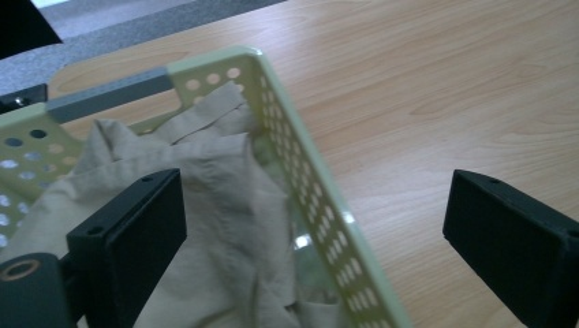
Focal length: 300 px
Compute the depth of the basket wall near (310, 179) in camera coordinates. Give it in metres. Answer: Roughly 0.175 m.
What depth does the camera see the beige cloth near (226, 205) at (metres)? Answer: Roughly 0.194 m.
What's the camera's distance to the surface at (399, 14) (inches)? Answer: Roughly 13.7 in.
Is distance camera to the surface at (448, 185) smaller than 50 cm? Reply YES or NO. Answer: YES.
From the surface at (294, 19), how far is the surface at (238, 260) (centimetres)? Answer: Roughly 28.3 cm.
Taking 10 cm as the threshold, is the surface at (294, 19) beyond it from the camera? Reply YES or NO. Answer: YES.
